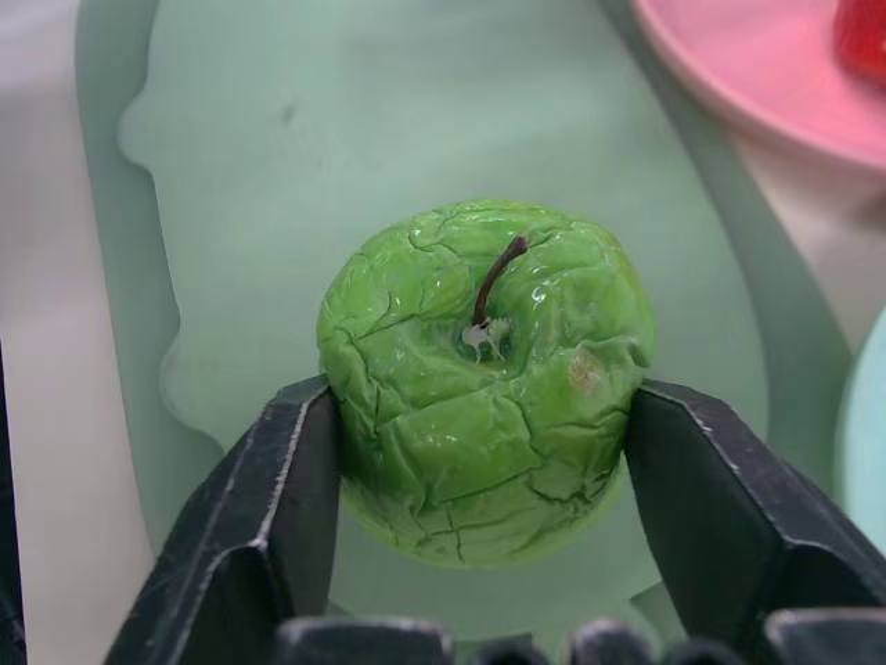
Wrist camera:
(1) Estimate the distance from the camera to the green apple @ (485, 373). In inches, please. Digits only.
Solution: 3
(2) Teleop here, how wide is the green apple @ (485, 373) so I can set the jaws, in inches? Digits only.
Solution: 2
